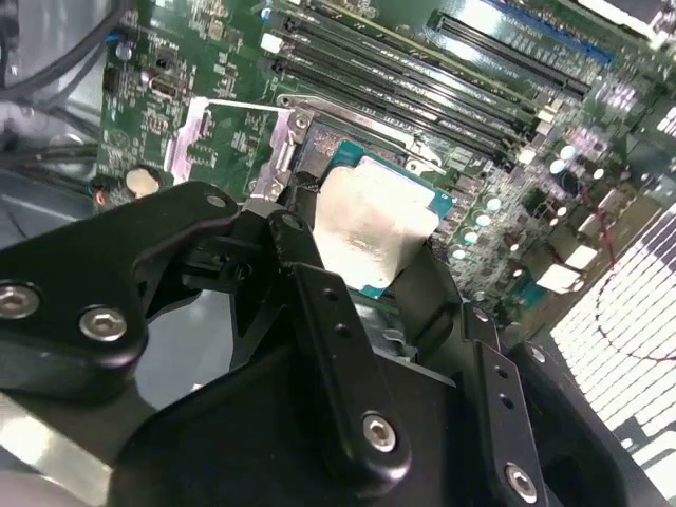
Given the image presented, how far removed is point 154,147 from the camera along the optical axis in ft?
0.819

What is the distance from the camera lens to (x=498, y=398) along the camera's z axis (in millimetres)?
84

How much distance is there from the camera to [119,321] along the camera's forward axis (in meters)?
0.061

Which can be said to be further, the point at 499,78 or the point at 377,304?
the point at 377,304

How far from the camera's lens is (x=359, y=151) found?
0.436 ft

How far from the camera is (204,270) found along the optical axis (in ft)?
0.331

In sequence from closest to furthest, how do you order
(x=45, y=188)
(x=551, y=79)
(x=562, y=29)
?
(x=562, y=29) → (x=551, y=79) → (x=45, y=188)

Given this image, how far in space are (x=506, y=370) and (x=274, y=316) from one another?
0.176ft

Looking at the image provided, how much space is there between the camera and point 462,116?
0.766 feet

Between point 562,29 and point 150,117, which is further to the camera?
point 150,117

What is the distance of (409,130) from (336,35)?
65mm

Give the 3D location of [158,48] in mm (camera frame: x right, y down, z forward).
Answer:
(-93, -107, 219)

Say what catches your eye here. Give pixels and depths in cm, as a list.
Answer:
- cpu cover [375,217]: 14.3 cm

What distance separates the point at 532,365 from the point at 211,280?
0.084 m

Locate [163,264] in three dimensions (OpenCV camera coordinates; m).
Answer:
(-0.036, 0.003, 0.086)

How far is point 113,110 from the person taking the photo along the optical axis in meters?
0.238

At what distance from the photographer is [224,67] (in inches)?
8.80

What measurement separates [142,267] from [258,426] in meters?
0.036
